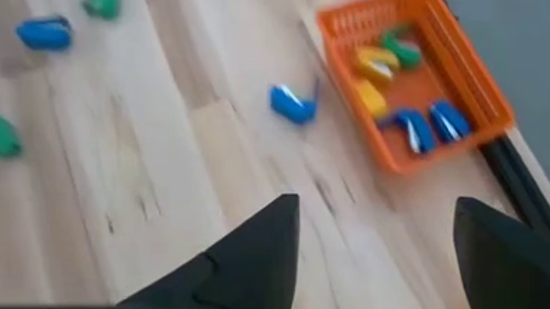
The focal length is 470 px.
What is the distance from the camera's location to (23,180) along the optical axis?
0.387 metres

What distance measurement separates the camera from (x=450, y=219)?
14.79 inches

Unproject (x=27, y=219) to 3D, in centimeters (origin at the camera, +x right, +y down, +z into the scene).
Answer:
(-18.4, 4.8, 37.7)

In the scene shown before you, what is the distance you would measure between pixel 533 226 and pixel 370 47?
0.211 meters

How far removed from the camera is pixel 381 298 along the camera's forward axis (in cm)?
35.5

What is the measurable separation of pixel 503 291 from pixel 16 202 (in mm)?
383

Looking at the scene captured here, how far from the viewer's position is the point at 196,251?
0.368 m

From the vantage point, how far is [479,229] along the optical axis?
3.41 inches

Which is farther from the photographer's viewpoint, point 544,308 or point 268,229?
point 268,229

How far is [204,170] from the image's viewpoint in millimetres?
391

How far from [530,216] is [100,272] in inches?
13.41

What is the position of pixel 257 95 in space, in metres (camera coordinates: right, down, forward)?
(-0.015, -0.053, 0.416)

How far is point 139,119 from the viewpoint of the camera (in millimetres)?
406

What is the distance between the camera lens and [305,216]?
37.7cm

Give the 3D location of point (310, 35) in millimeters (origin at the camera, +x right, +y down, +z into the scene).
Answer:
(34, -114, 438)

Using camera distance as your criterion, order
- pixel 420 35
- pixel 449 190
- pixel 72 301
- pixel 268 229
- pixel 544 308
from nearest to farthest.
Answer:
pixel 544 308 < pixel 268 229 < pixel 72 301 < pixel 449 190 < pixel 420 35

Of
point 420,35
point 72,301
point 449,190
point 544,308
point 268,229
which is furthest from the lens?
point 420,35

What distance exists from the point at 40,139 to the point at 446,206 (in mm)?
337

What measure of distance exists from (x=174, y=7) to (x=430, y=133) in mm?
264

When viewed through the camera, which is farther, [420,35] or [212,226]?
[420,35]

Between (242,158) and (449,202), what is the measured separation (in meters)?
0.178

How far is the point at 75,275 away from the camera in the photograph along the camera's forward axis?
362 millimetres

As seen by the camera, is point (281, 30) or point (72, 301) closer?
point (72, 301)
